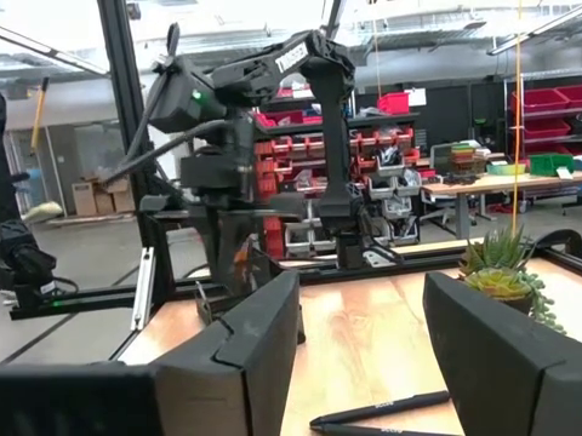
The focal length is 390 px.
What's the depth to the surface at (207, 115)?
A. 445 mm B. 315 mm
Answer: A
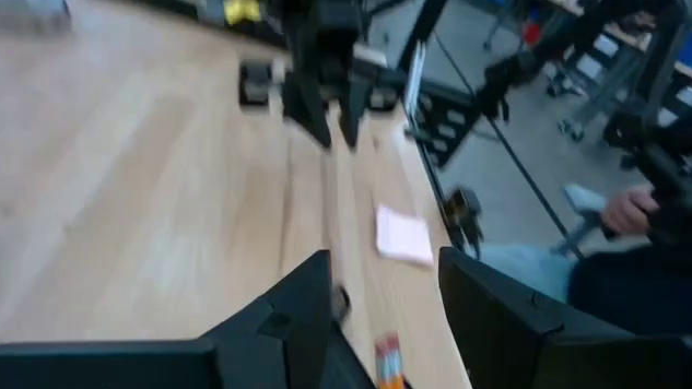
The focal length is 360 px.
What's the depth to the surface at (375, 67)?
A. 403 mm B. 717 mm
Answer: A
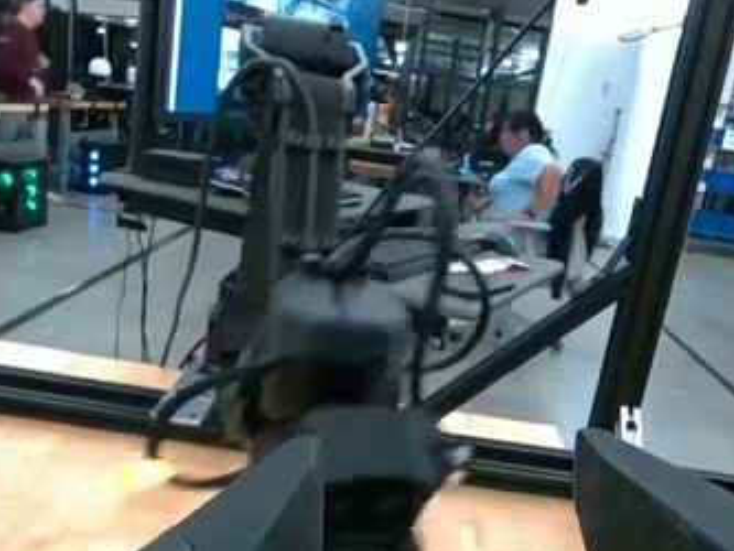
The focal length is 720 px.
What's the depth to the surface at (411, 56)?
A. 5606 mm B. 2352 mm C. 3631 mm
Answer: A
